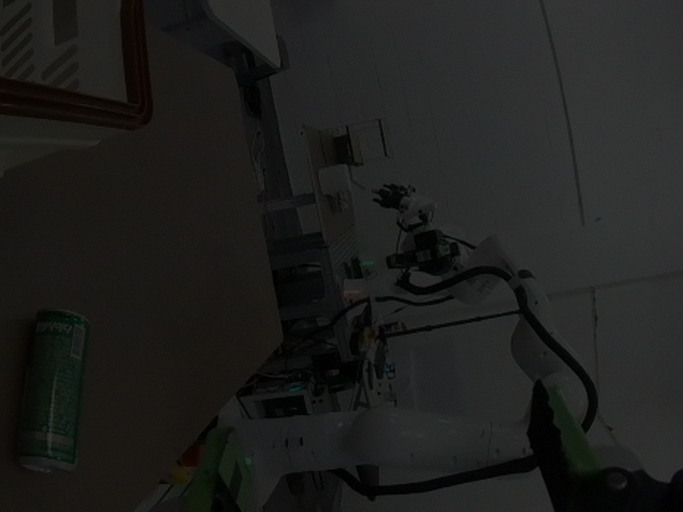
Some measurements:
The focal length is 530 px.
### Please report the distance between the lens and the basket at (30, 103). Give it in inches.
7.3 in.

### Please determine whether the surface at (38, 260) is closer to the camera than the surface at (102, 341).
Yes.

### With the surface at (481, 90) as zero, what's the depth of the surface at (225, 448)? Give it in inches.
-150.6 in.

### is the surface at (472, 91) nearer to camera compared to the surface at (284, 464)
No.

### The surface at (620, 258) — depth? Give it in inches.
157.8 in.

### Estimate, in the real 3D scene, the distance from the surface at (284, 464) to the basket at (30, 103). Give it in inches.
34.8 in.

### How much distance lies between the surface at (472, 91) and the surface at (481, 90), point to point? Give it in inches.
2.8 in.

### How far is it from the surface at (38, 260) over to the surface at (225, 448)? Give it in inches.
15.9 in.

